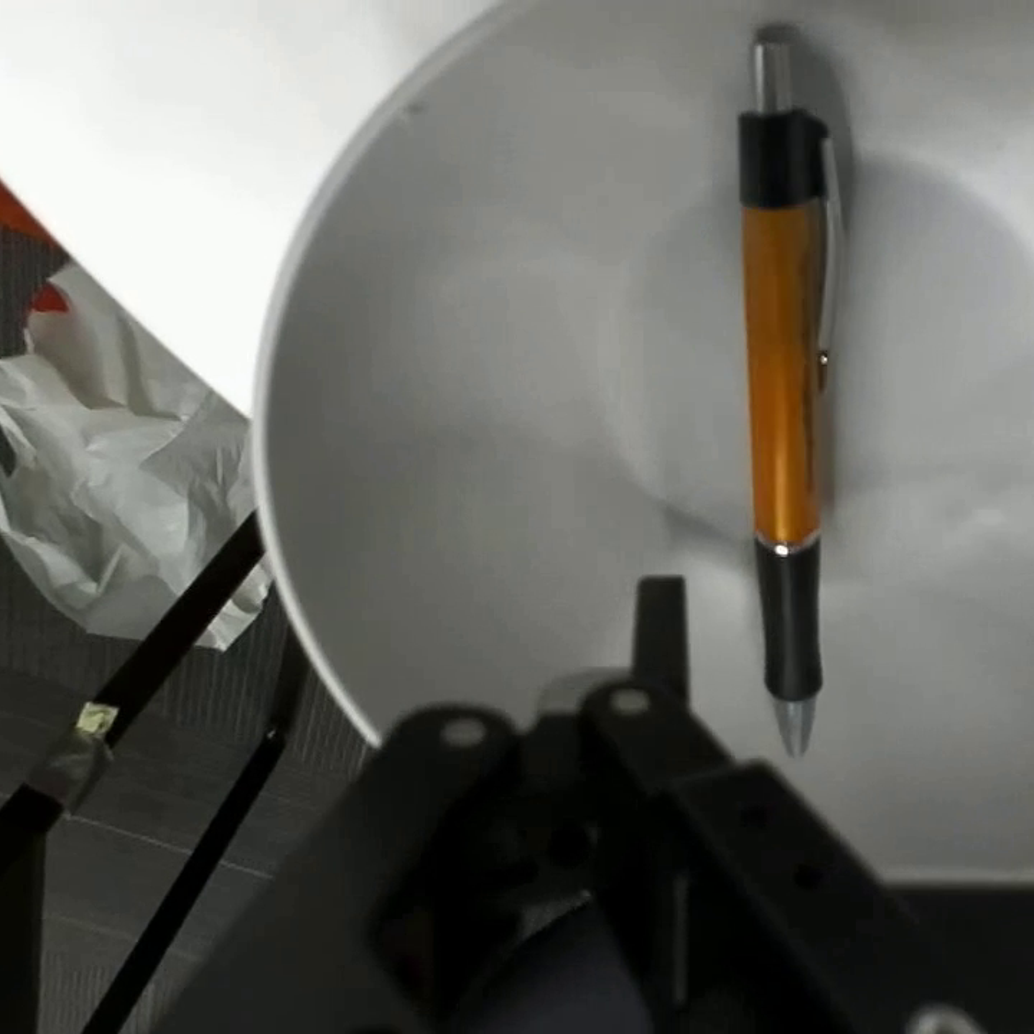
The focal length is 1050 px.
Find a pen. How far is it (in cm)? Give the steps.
Position in the image: (781, 375)
Edge pixels: (746, 398), (821, 396)
Size in the image = sqrt((821 - 746)^2 + (398 - 396)^2) = 75 px
Real size ≈ 1.4 cm
Depth = focal length * real size / size in the image = 1050 * 1.4 / 75 = 19.6 cm
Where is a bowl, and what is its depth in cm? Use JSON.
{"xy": [466, 361], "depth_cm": 18.2}
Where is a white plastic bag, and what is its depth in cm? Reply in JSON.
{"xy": [122, 474], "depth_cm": 84.7}
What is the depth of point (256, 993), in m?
0.08
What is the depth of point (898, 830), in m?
0.20
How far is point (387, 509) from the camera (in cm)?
17.7
